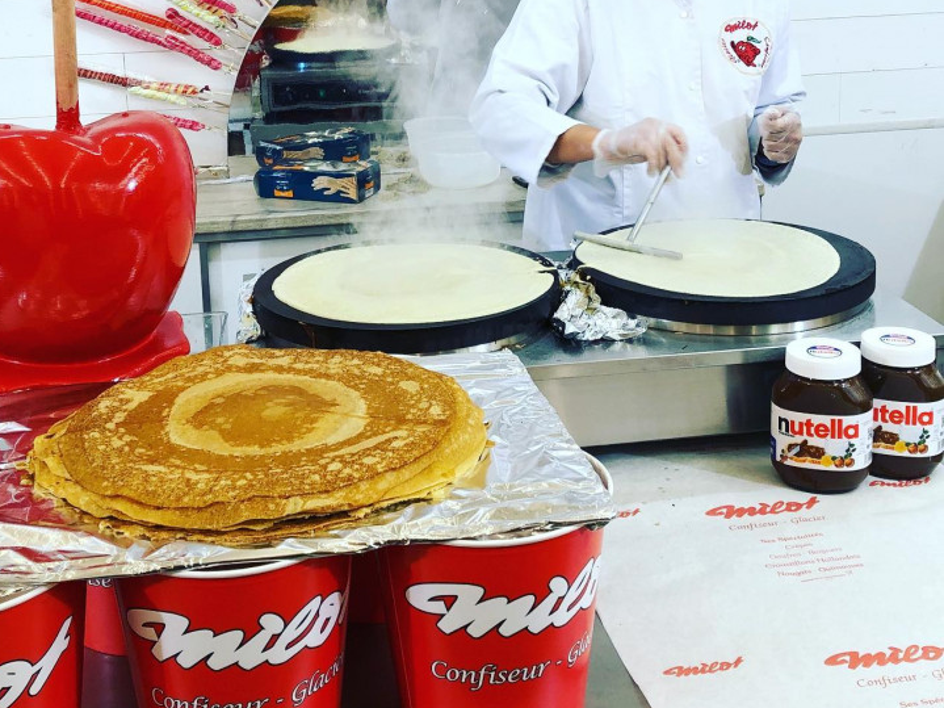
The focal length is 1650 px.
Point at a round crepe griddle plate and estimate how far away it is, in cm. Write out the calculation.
Pixel: (751, 309)
Opposite edges: (603, 300), (876, 284)
Apparent size = √((876 − 603)² + (300 − 284)²) = 273 px
Actual size ≈ 34.8 cm
Distance = focal length × actual size ÷ apparent size = 1650 × 34.8 ÷ 273 = 210.3 cm
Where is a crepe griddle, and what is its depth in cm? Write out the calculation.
Pixel: (399, 332)
Opposite edges: (257, 319), (550, 314)
Apparent size = √((550 − 257)² + (319 − 314)²) = 293 px
Actual size ≈ 36.0 cm
Distance = focal length × actual size ÷ apparent size = 1650 × 36.0 ÷ 293 = 202.7 cm
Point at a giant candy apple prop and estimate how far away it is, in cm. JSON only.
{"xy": [63, 208], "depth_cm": 173.6}
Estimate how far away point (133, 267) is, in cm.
178.3
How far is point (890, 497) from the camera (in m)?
1.945
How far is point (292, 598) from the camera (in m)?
1.421
